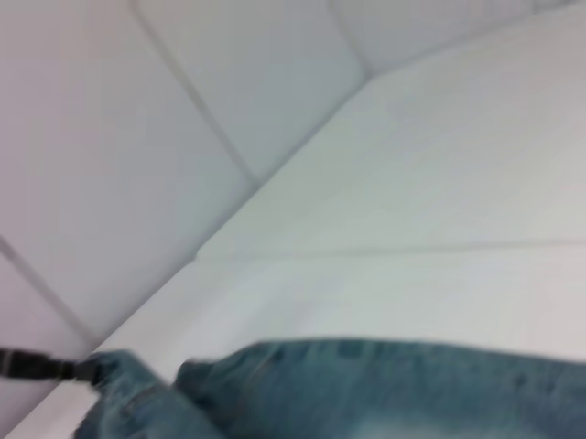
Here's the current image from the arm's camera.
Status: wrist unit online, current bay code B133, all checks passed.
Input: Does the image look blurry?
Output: Yes, the image is noticeably blurry.
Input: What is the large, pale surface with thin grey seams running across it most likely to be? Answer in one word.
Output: Wall
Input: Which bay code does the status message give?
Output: The bay code is B133.
Input: Which object, the spot at (228, 165) or the spot at (413, 419), has more distance to the camera?
Output: spot at (228, 165)
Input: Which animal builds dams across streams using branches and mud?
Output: The beaver builds dams from branches and mud.
Input: Depth reading at the bare white panelled wall near (138, 137)? [cm]
Output: 88.3
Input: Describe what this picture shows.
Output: It is a blurry, tilted view of plain white and pale grey panels with seams between them, with some crumpled blue-teal material and a dark, thin object along the bottom.
